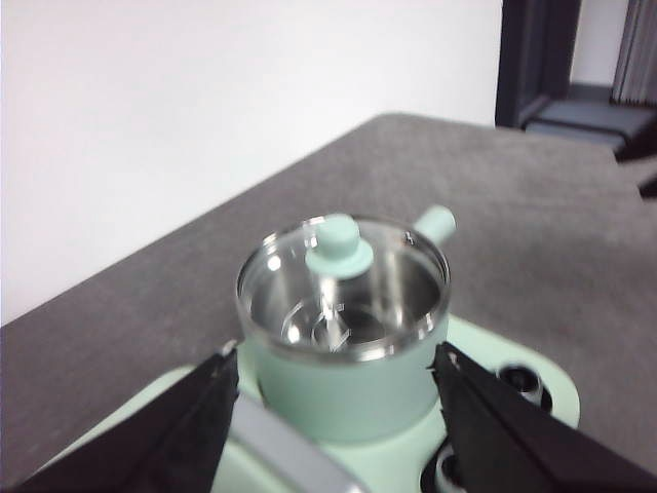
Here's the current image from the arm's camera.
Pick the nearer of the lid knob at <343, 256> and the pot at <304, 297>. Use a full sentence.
Looking at the lid knob at <343, 256> and the pot at <304, 297>, what sits nearer the lens is the lid knob.
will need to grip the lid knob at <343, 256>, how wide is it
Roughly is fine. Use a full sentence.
The estimated width of the lid knob at <343, 256> is 4 centimetres.
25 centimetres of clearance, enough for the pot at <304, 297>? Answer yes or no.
Yes
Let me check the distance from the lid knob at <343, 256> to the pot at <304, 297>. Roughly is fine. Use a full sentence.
The lid knob at <343, 256> and the pot at <304, 297> are 9 centimetres apart.
